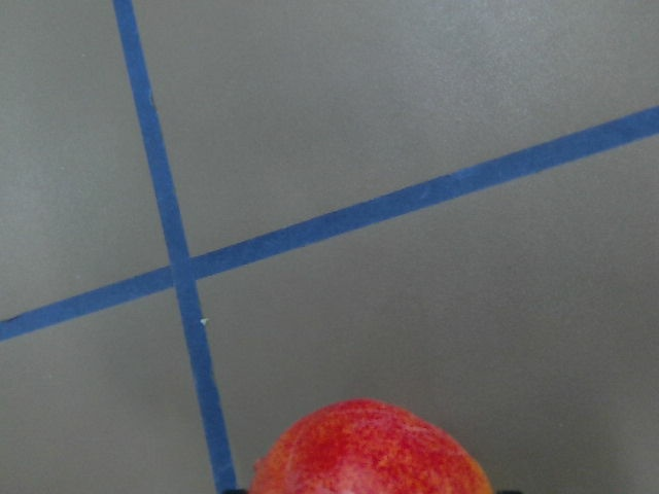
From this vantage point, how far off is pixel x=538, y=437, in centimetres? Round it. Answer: The depth is 17 cm.
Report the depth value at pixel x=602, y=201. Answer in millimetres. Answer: About 172 mm from the camera.
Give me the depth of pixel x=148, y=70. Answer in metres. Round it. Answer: 0.23 m from the camera.
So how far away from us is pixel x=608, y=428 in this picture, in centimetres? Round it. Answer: About 16 cm.
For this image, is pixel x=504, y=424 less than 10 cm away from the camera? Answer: No
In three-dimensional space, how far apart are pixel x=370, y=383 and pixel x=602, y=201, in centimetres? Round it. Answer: Around 11 cm.
